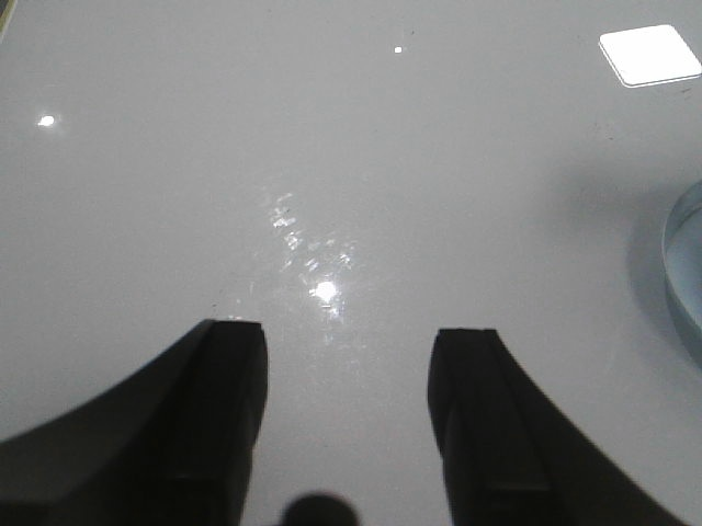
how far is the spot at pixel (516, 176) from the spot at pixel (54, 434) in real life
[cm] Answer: 41.4 cm
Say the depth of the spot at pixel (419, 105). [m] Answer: 0.503 m
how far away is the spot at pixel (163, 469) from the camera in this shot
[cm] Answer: 7.8 cm
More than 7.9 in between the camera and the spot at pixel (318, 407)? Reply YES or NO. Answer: YES
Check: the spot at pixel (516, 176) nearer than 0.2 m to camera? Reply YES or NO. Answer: NO
